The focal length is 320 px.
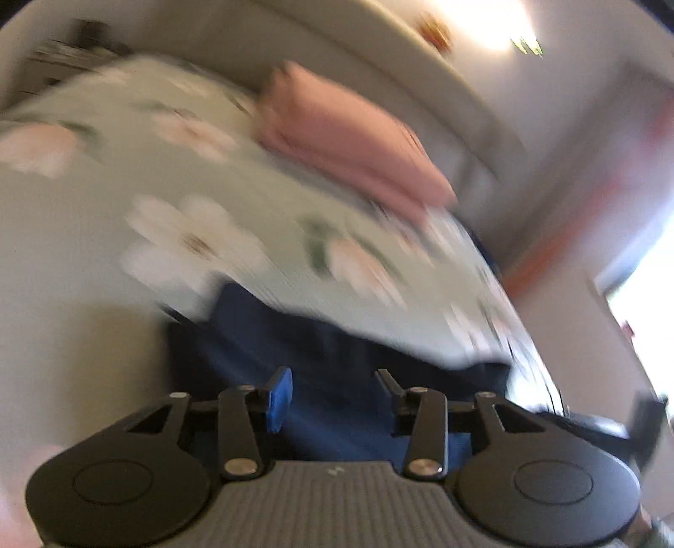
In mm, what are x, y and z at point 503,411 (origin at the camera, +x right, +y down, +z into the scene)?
(53, 35, 84)

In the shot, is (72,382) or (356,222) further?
(356,222)

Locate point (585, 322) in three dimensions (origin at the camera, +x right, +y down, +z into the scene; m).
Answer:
(1.465, 0.135, 1.404)

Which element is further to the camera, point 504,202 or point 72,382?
point 504,202

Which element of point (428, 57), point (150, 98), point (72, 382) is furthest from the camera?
point (428, 57)

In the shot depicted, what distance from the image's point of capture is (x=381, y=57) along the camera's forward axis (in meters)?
1.028

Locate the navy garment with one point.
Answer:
[337, 350]

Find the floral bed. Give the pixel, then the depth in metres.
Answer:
(84, 261), 0.239 metres

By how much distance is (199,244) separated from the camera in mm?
363

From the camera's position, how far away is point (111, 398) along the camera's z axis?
7.33 inches

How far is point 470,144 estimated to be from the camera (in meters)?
1.394

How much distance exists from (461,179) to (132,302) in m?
1.675

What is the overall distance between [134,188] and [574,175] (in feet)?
7.300

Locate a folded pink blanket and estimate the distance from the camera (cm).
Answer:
[350, 148], 77.6 cm

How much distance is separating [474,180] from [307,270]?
1488mm

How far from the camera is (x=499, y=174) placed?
5.106ft

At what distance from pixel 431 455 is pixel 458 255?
3.925 feet

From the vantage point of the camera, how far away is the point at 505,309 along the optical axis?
1.100 metres

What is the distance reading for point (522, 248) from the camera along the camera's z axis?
5.761 feet

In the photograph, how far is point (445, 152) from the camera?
4.589ft
